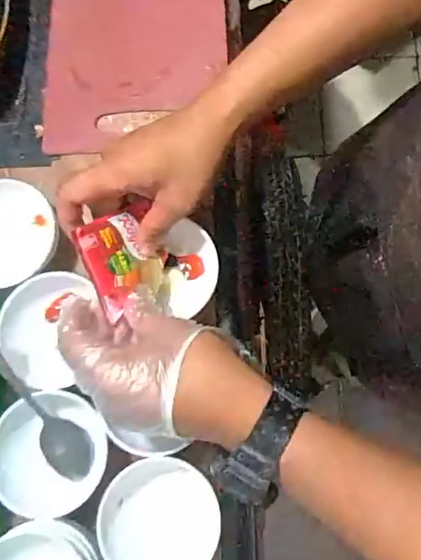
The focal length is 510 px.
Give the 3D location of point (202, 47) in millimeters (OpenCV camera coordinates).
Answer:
(-9, -253, 532)

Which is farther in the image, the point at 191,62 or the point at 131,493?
the point at 191,62

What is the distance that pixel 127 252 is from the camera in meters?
0.43

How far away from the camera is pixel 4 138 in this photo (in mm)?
519

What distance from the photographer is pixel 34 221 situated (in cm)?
50.4

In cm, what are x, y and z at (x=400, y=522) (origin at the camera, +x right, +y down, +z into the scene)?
(12.0, 15.1, 33.3)

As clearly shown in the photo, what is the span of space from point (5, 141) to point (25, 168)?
0.113 ft

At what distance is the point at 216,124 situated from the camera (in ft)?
1.24

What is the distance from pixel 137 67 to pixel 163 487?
1.305 feet

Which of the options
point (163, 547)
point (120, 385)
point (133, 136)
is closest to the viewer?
point (120, 385)

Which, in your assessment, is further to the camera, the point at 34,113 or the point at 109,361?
the point at 34,113

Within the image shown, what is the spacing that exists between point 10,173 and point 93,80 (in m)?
0.12

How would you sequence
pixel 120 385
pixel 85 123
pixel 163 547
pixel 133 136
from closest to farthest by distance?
pixel 120 385, pixel 133 136, pixel 163 547, pixel 85 123

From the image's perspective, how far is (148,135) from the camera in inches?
15.06

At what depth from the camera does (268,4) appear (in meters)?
1.17

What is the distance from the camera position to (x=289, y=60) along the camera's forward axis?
368 millimetres

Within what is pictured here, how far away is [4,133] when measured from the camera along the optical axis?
51.9cm

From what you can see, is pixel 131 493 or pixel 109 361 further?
pixel 131 493

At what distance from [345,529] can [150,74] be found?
43.3cm

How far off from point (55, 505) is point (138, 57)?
417 mm

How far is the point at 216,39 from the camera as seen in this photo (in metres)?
0.54

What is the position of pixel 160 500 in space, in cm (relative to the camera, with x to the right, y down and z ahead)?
(-3.9, 18.1, 46.3)

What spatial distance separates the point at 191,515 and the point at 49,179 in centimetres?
33.1
